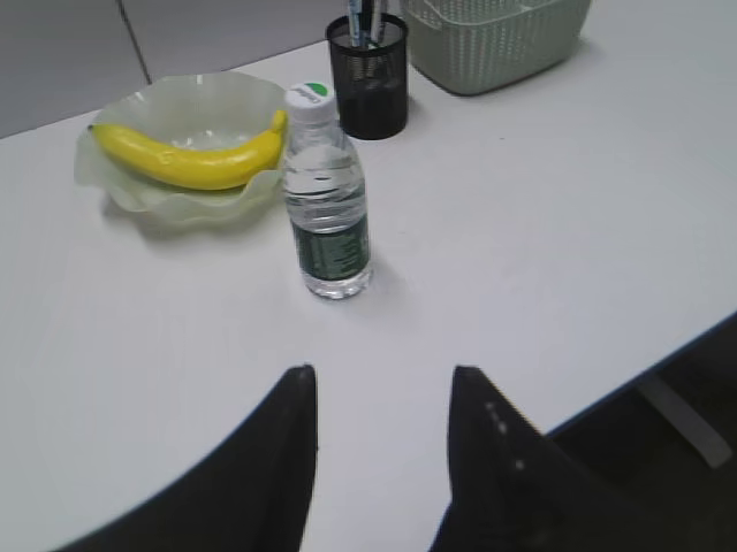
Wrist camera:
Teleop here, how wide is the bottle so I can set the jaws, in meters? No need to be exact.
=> 0.05
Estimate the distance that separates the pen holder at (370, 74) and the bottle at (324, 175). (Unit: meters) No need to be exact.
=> 0.22
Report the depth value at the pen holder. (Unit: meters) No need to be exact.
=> 0.55
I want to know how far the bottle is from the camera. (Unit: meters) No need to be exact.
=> 0.37
